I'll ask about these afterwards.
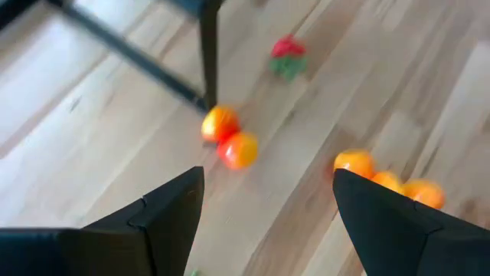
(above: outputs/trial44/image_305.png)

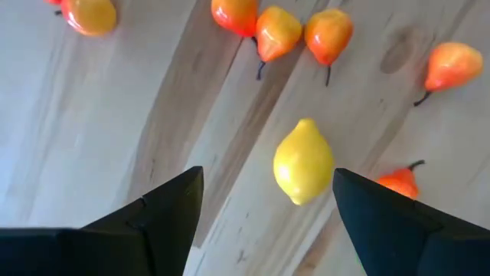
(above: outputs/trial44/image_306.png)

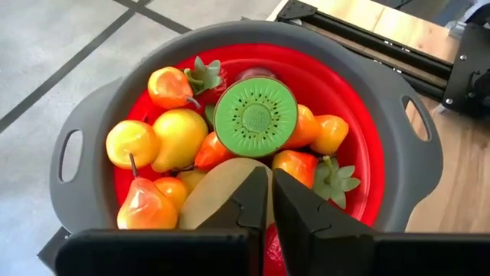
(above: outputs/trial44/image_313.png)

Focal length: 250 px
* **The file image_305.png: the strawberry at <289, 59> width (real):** 0.04 m.
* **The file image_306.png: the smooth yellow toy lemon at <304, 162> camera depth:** 0.17 m.
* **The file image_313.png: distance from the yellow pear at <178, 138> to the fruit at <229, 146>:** 0.04 m.
